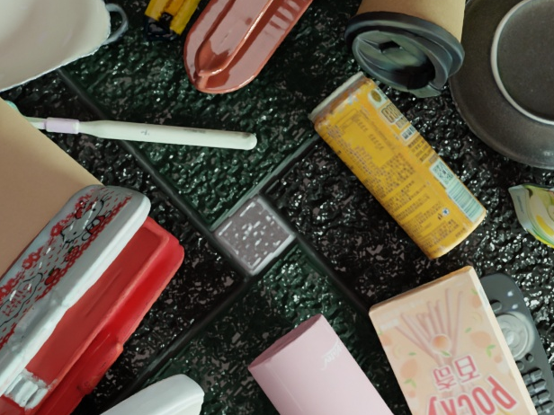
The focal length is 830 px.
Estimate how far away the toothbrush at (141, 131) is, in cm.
61.0
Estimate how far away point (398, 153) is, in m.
0.598
